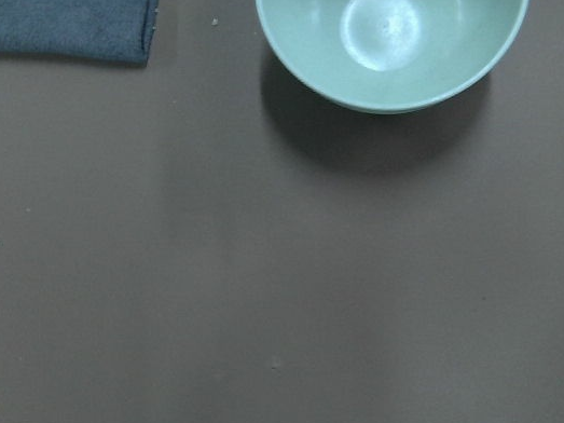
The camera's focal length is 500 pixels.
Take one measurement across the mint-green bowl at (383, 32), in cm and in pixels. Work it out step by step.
True span ≈ 12.1 cm
Opposite edges: (265, 33), (516, 33)
Span in pixels = 516 - 265 = 251 px
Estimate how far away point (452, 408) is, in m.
0.28
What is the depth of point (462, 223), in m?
0.29
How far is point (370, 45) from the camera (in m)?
0.29
